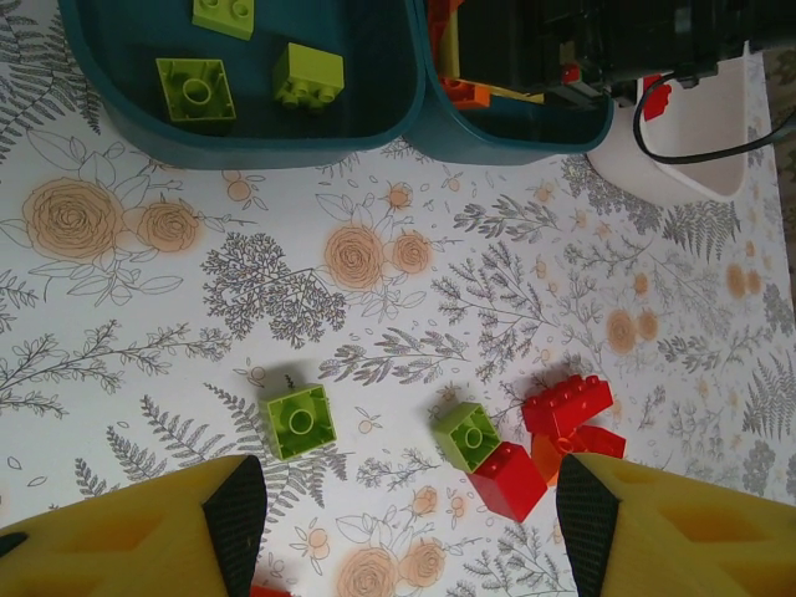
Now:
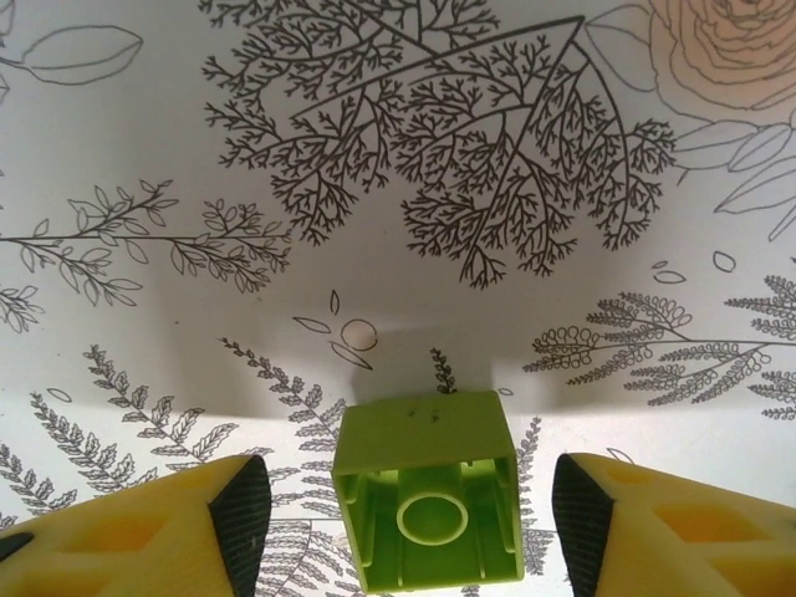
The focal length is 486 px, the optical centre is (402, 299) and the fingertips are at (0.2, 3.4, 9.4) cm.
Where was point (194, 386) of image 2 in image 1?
[190, 408]
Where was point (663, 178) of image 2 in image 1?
[344, 308]
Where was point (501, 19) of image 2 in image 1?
[290, 269]
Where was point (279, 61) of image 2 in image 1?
[227, 283]
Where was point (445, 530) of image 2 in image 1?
[306, 425]
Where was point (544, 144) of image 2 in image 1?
[309, 301]
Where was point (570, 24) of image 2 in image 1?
[309, 270]
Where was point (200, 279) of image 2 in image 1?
[197, 358]
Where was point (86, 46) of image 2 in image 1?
[161, 282]
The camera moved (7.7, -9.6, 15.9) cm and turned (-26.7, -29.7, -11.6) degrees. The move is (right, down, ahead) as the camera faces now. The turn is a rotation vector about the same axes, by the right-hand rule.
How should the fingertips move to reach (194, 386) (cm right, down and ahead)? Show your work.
In image 1: (190, 408)
Lens distortion: small
Corrected for the turn = (190, 408) rotated by (26.7, 29.7, 11.6) degrees = (462, 157)
Parallax in x = 462 - 194 = 268 px
Pixels from centre = 462 - 402 = 60 px
Depth = (focal length * move right - pixels from centre * move ahead) / parallax = (486 * 7.7 - 60 * 15.9) / 268 = (3742.2 - 954) / 268 = 2788.2 / 268 = 10.4 cm
Right of the camera = (x - centre x) * depth / focal length = (194 - 402) * 10.4 / 486 = -4.5 cm
Down from the camera = (y - centre y) * depth / focal length = (386 - 299) * 10.4 / 486 = 1.9 cm
From the fingertips = (right, down, depth) - fingertips = (-4.5, 1.9, 10.4) - (0.2, 3.4, 9.4) = (-4.7, -1.5, 1.0) cm
Between the fingers? no
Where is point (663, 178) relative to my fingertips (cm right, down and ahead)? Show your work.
In image 1: (344, 308)
Lens distortion: small
Corrected for the turn = (344, 308) rotated by (26.7, 29.7, 11.6) degrees = (646, 67)
Parallax in y = 67 - 178 = -111 px
Pixels from centre = 67 - 299 = -232 px
Depth = (focal length * move down - pixels from centre * move ahead) / parallax = (486 * (-9.6) - (-232) * 15.9) / (-111) = (-4665.6 - (-3688.8)) / (-111) = -976.8 / (-111) = 8.8 cm
Right of the camera = (x - centre x) * depth / focal length = (663 - 402) * 8.8 / 486 = 4.7 cm
Down from the camera = (y - centre y) * depth / focal length = (178 - 299) * 8.8 / 486 = -2.2 cm
From the fingertips = (right, down, depth) - fingertips = (4.7, -2.2, 8.8) - (0.2, 3.4, 9.4) = (4.5, -5.6, -0.6) cm
Between the fingers? no
